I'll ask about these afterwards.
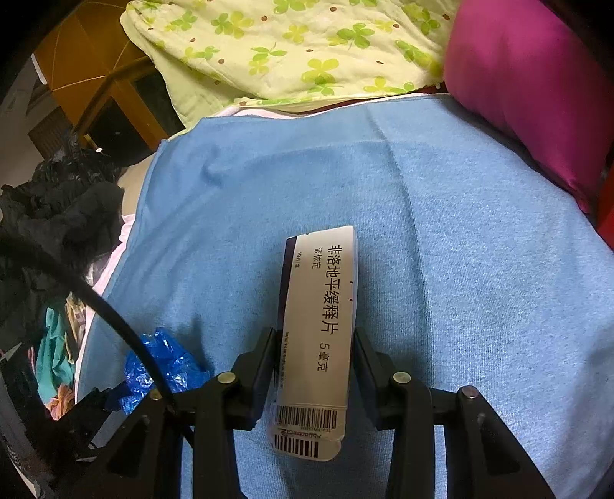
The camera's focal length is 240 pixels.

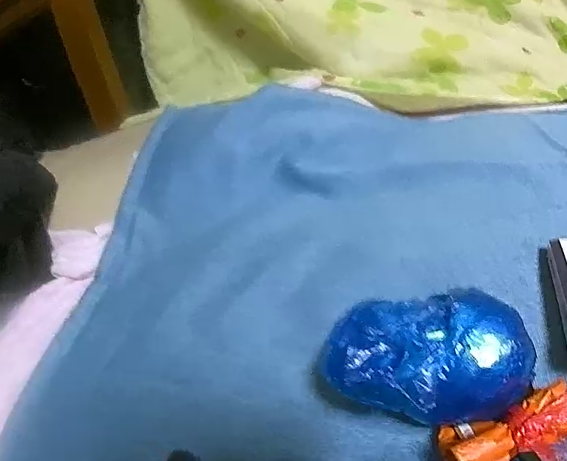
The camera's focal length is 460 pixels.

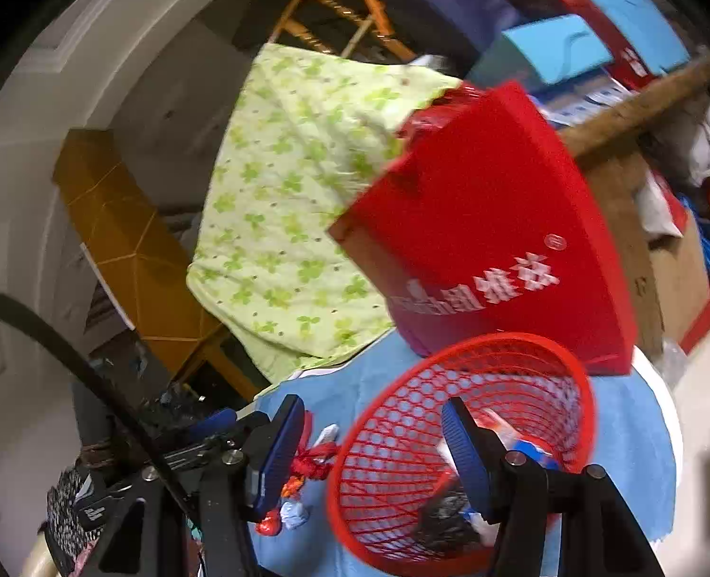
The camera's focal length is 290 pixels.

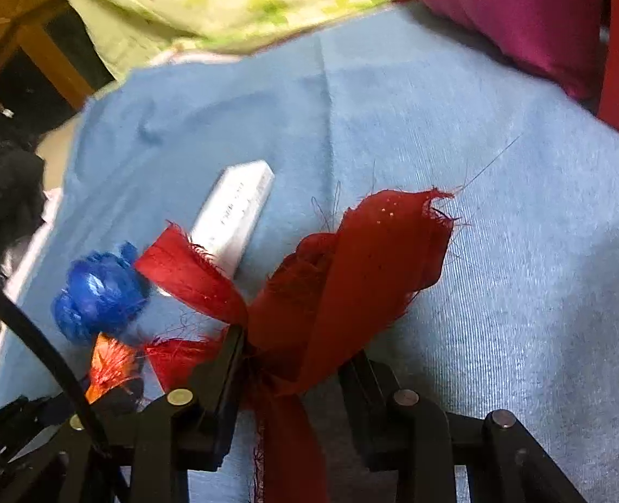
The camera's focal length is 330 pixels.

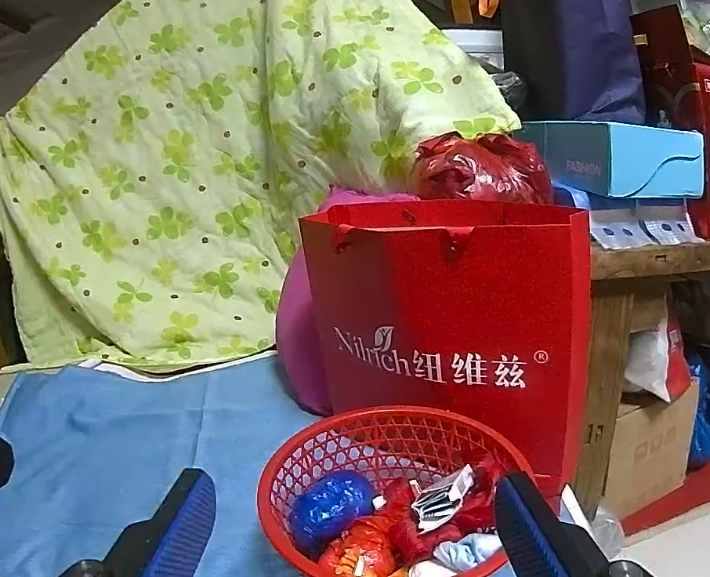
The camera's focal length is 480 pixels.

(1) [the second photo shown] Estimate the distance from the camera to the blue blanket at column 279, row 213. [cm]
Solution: 46 centimeters
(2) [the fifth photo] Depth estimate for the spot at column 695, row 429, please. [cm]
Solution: 94 centimeters
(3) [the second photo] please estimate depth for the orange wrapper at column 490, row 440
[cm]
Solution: 17 centimeters
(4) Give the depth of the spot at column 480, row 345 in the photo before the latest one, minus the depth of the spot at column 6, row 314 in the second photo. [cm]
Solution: -36 centimeters
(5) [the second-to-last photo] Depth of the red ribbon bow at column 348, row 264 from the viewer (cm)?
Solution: 10 centimeters
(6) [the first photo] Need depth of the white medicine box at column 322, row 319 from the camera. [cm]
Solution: 11 centimeters
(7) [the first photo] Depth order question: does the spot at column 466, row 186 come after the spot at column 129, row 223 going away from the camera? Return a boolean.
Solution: False
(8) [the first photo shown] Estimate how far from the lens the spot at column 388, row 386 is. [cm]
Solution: 7 centimeters
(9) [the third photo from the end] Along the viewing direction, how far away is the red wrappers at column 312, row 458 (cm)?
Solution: 49 centimeters
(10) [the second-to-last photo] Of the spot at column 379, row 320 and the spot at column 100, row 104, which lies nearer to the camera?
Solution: The spot at column 379, row 320
